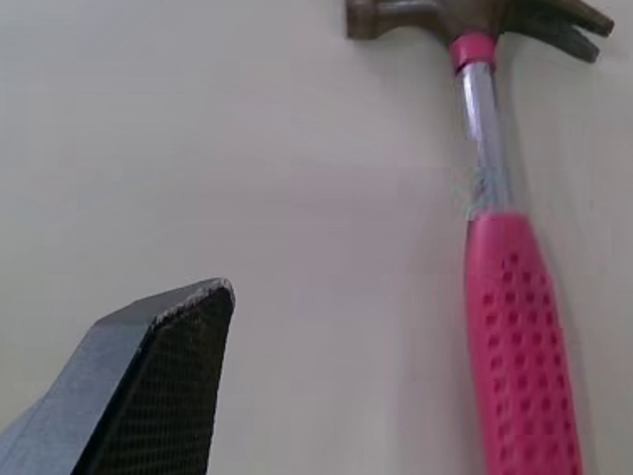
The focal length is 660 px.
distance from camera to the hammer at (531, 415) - 5.2 in
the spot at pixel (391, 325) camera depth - 6.0 in
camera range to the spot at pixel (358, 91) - 7.1 in
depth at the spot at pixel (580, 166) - 6.5 in
